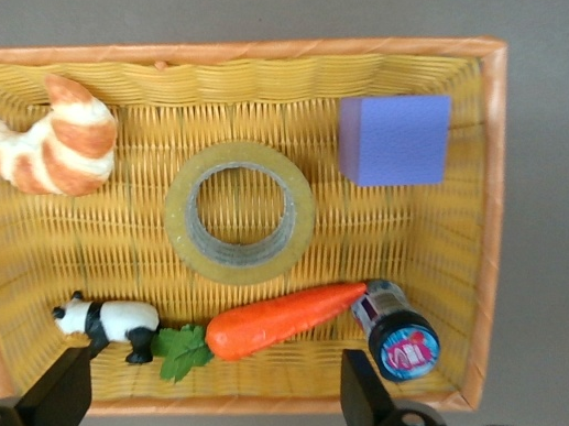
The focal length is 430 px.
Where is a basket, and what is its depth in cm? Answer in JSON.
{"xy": [181, 98], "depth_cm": 34.2}
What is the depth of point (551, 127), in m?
0.359
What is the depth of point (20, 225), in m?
0.360
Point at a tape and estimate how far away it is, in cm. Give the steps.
Pixel: (230, 263)
Edge pixels: (165, 213), (314, 213)
Span in pixels = 314 - 165 = 149 px
Actual span ~ 11.2 cm
Distance from the camera = focal length * actual span / span in pixels = 430 * 11.2 / 149 = 32.3 cm
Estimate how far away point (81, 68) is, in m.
0.299
